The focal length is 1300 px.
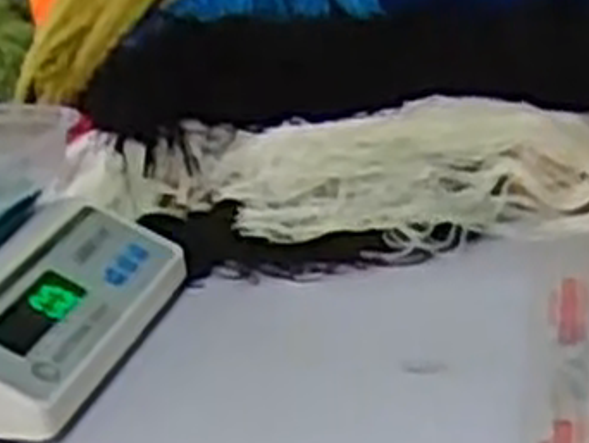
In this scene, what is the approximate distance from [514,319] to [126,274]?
0.24m

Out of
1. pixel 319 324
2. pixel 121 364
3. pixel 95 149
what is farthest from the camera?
pixel 95 149

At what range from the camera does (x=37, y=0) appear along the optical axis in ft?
3.87

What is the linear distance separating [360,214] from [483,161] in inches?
3.79

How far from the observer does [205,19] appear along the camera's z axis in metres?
0.96

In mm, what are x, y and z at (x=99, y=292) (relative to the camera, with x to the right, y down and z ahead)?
(-113, 41, 772)

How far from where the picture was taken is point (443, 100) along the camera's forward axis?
87.8 cm

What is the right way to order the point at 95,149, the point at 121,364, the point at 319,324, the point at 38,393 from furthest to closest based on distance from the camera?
the point at 95,149, the point at 319,324, the point at 121,364, the point at 38,393

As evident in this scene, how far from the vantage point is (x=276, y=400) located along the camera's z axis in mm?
770

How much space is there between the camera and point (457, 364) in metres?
0.78

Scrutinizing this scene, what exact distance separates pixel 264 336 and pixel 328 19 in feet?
0.88

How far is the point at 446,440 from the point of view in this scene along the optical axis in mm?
749

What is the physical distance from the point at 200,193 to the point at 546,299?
10.65 inches

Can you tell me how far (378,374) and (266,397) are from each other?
0.07 meters

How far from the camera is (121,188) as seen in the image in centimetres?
93.7

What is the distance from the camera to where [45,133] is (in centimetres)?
82.9

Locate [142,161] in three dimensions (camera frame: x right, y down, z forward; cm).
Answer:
(-10.7, -4.3, 93.0)

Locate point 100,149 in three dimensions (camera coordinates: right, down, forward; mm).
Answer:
(-137, -52, 938)

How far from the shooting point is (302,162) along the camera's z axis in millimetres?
876

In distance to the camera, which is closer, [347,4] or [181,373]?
[181,373]

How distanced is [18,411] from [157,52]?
0.39 metres

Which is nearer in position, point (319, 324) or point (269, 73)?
point (319, 324)

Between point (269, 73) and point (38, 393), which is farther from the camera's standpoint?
point (269, 73)
